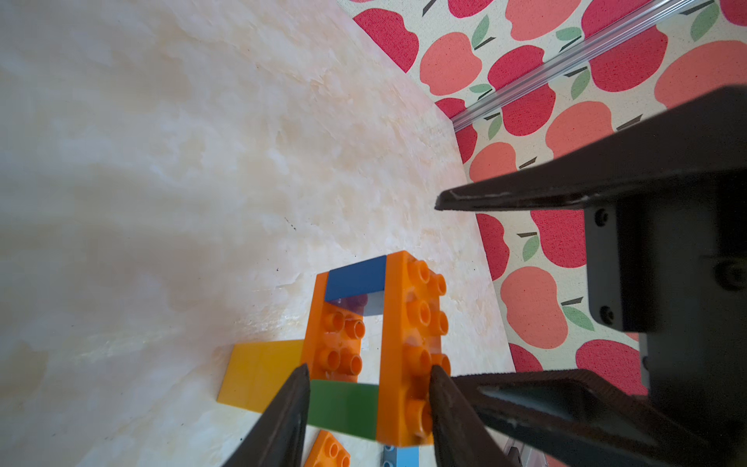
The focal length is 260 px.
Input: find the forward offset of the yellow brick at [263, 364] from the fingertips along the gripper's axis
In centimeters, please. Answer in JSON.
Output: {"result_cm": 3.6}
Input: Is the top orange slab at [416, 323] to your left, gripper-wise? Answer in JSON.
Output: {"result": false}
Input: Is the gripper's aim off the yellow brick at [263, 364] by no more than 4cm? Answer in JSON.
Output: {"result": false}
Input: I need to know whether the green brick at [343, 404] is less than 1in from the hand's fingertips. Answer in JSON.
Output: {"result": true}
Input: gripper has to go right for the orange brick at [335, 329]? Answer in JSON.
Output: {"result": false}
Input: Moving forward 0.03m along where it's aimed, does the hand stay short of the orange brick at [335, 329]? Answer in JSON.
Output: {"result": false}
